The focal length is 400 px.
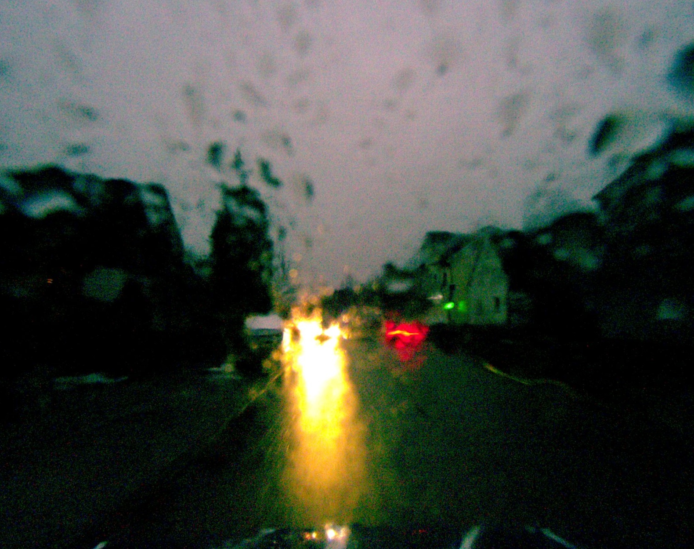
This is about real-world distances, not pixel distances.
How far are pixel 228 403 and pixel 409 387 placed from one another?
4.28 m

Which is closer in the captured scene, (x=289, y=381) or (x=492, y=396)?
(x=492, y=396)

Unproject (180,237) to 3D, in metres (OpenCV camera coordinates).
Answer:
(-8.89, -1.94, 21.72)

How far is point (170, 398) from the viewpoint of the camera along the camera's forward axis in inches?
328

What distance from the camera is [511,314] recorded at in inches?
1363

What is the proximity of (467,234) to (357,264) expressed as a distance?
26.8m

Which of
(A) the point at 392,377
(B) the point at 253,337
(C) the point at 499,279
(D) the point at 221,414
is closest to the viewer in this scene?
(D) the point at 221,414

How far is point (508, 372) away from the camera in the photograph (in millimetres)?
12222

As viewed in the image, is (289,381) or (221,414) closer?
(221,414)

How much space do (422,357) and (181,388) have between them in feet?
37.2

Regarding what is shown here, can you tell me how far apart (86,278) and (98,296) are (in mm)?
737

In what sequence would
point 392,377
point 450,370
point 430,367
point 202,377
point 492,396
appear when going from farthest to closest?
point 430,367 → point 450,370 → point 392,377 → point 202,377 → point 492,396

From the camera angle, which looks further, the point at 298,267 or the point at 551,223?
the point at 298,267

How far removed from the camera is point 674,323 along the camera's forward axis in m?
18.5

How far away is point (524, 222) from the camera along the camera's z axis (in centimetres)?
1886

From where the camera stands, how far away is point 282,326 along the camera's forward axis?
16993 mm

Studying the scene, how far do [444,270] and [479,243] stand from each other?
17.0ft

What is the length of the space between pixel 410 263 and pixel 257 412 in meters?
32.6

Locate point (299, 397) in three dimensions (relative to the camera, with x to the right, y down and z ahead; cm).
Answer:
(-108, 279, 880)

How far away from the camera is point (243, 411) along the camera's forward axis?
24.1ft

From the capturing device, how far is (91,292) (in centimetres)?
1371

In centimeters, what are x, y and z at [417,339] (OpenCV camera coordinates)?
(463, 423, 2572)

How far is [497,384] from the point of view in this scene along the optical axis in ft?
33.1
